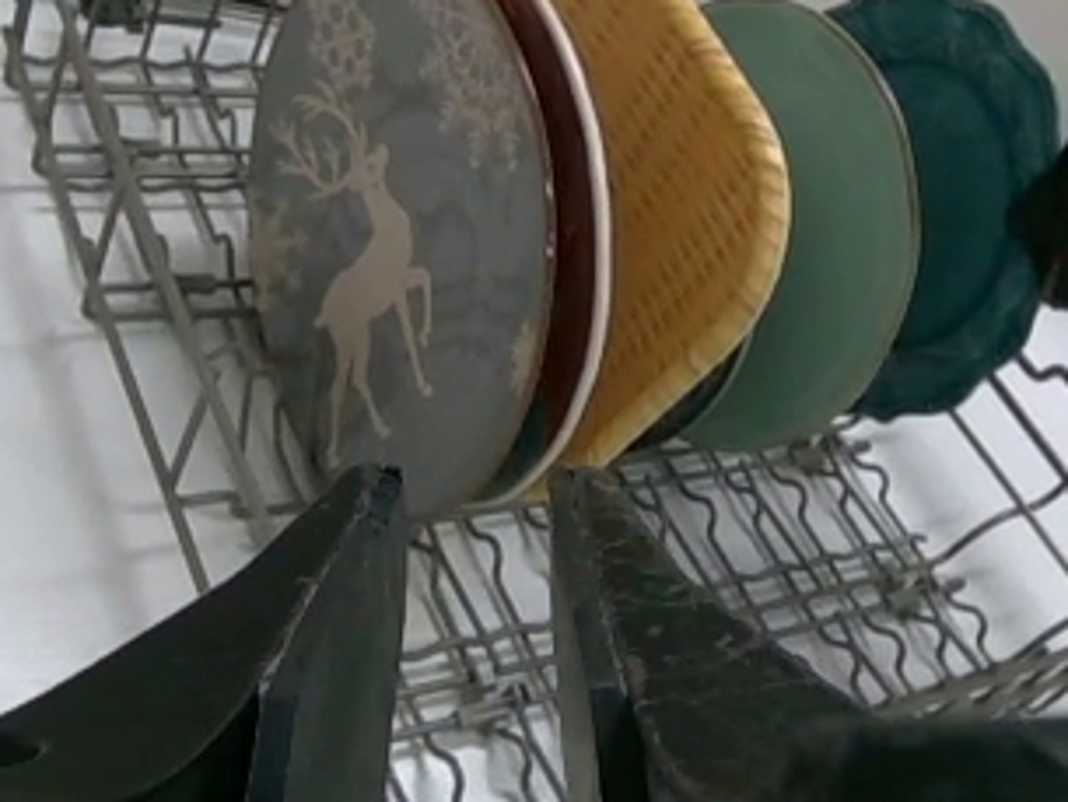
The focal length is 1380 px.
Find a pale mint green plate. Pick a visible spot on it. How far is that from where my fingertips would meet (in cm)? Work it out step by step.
Where the fingertips would meet: pixel (470, 488), depth: about 14.9 cm
Pale mint green plate: pixel (821, 337), depth: about 54.3 cm
Ahead = object depth - fingertip depth = 54.3 - 14.9 = 39.4 cm
Right of the fingertips: about 12.3 cm
Down from the fingertips: about -1.6 cm
Total distance = sqrt(ahead^2 + right^2 + down^2) = sqrt(39.4^2 + 12.3^2 + (-1.6)^2) = 41.3 cm
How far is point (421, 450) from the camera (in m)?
0.471
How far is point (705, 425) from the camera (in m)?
0.575
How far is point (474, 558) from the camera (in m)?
0.544
